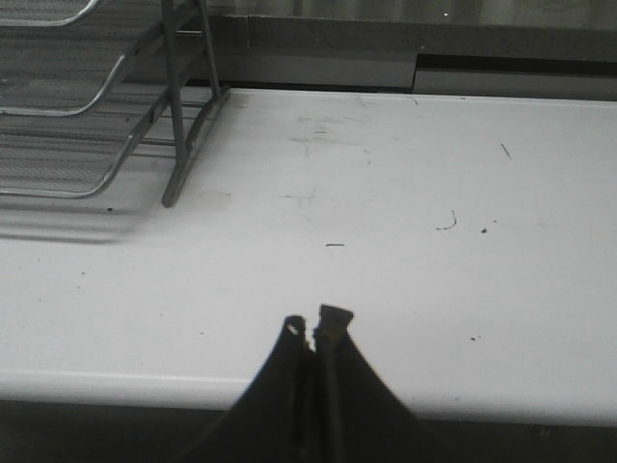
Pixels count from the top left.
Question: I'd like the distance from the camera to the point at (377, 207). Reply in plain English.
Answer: It's about 44 cm away.

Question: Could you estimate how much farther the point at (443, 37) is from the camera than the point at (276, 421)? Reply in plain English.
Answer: Looks like 54 cm.

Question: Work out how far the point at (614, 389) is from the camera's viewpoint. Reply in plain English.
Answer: It's 28 cm away.

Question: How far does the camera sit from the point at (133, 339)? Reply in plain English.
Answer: Roughly 30 cm.

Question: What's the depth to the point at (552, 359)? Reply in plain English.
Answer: It's about 30 cm away.

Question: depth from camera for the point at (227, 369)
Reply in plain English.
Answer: Somewhere near 29 cm.

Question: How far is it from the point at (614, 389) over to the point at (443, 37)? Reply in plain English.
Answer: ~46 cm

